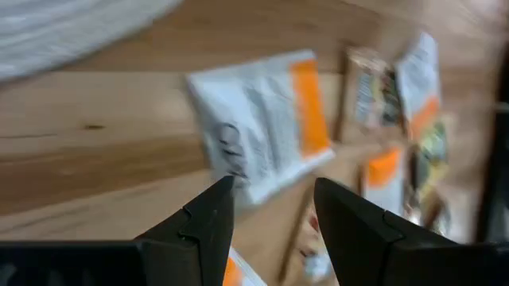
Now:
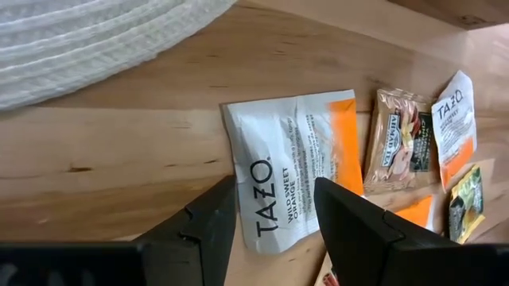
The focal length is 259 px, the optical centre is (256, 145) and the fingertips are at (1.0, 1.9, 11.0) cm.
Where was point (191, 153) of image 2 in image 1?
[172, 114]
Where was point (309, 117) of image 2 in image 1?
[271, 80]
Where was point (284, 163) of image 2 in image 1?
[249, 125]
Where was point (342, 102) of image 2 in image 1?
[303, 64]
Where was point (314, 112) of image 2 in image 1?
[275, 75]
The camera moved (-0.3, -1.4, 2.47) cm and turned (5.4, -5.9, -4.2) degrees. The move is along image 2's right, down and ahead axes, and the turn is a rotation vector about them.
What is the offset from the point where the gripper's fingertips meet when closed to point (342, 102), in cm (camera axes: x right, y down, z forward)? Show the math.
Match in image 1: (303, 64)
Lens distortion: small
Without the rotation = (303, 64) rotated by (-5.4, 5.9, 4.2) degrees = (335, 93)
Disparity in y = 93 - 102 = -9 px, too small to triangulate
Estimated depth ≈ 12.0 cm
Right of the camera = (x - centre x) · depth / focal length = (342 - 256) · 12.0 / 259 = 4.0 cm
Down from the camera = (y - centre y) · depth / focal length = (102 - 145) · 12.0 / 259 = -2.0 cm
From the fingertips = (right, down, depth) - fingertips = (4.0, -2.0, 12.0) - (1.0, 1.9, 11.0) = (3.0, -3.9, 1.0) cm
Is that point where the fingertips would close? no
